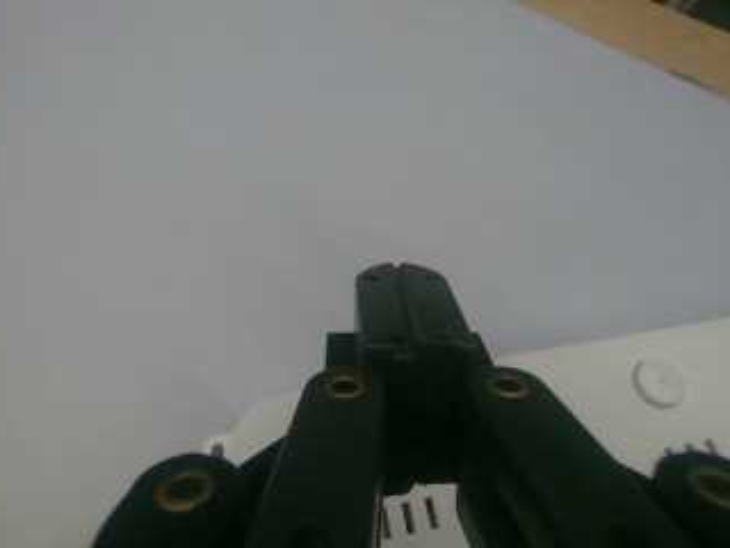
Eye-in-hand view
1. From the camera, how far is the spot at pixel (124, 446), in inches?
6.3
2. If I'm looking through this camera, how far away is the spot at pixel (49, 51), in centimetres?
25.4
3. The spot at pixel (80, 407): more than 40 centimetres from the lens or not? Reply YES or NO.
NO
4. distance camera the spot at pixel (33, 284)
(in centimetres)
18.7
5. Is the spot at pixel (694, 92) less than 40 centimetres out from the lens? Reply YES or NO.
YES
